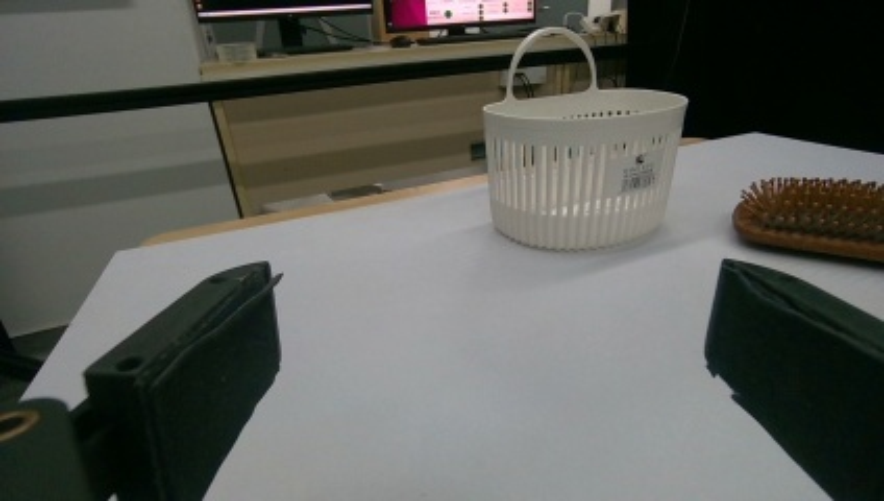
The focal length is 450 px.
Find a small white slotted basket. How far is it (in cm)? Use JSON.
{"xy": [580, 147], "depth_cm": 30.5}
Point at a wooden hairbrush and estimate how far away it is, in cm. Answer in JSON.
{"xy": [805, 213], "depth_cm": 32.3}
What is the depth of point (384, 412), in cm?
21.2
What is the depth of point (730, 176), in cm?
48.8
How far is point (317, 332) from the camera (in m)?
0.27
